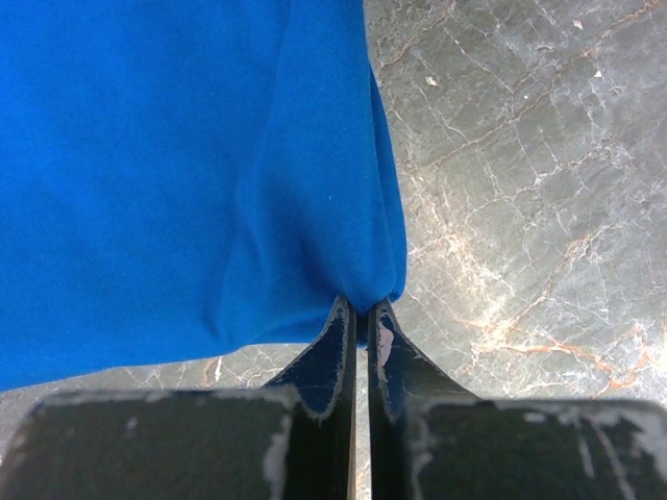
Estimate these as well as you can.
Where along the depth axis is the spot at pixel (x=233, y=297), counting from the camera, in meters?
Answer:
0.198 m
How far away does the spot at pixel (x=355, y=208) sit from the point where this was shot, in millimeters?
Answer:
161 mm
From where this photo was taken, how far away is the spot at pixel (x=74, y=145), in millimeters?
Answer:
195 mm
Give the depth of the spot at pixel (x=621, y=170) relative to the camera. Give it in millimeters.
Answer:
208 mm
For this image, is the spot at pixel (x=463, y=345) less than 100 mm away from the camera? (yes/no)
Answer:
no
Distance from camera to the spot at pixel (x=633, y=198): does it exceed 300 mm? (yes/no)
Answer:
no
